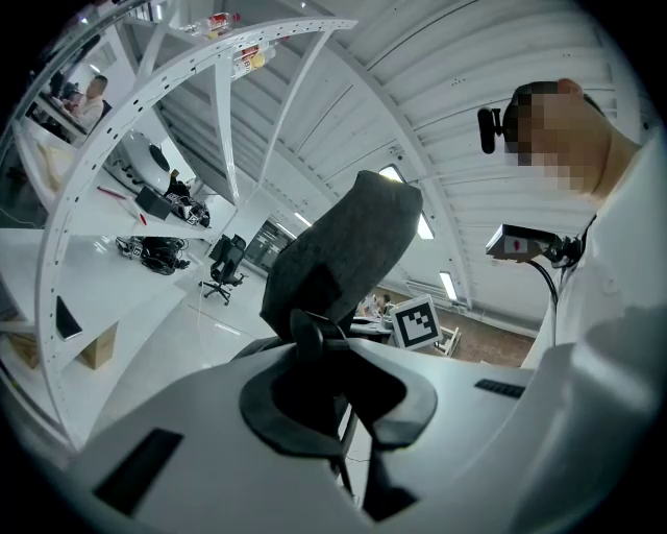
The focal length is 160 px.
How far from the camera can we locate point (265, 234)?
4.24m

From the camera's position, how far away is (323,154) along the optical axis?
2267 millimetres

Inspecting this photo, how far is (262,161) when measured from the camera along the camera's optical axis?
4.136 ft

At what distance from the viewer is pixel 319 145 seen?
2.11 meters

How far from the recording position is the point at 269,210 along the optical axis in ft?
14.69

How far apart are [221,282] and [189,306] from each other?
27.85 inches

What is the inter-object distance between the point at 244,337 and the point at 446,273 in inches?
142.16

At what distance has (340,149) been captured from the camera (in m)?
2.00

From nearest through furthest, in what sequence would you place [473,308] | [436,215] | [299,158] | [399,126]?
[399,126], [436,215], [299,158], [473,308]

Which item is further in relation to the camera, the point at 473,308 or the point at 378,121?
the point at 473,308

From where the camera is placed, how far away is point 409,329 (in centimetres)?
23.3

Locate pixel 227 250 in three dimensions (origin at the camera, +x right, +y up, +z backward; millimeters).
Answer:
(-1753, 227, -2334)

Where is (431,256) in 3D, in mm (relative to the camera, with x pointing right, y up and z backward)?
(2114, 181, -3046)

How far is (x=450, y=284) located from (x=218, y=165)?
3.86m

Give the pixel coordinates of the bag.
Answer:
[348, 250]

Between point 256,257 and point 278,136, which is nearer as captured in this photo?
point 278,136

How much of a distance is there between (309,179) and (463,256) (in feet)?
10.47

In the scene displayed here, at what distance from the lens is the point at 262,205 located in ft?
14.30
